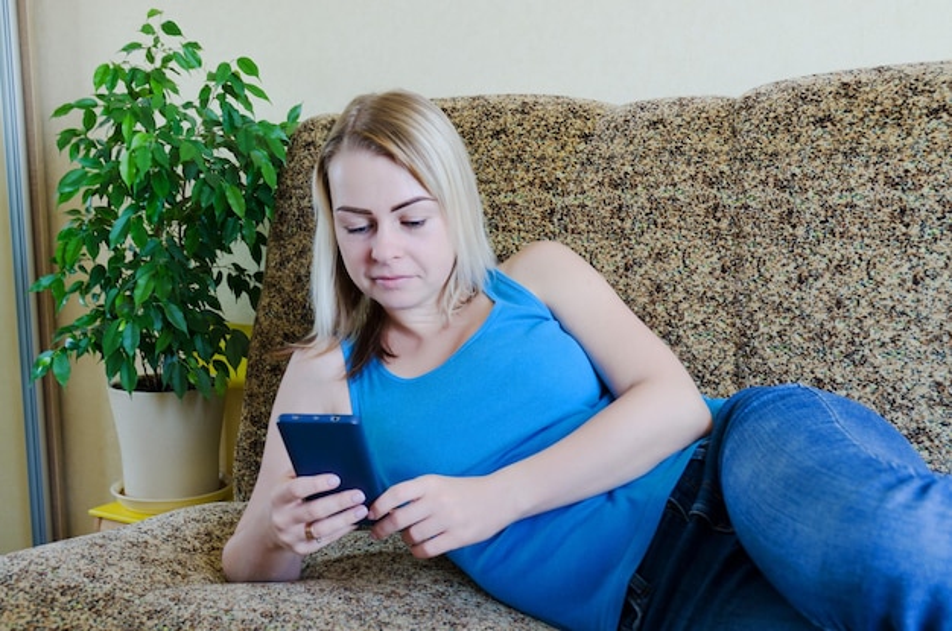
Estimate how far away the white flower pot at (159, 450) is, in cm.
175.0
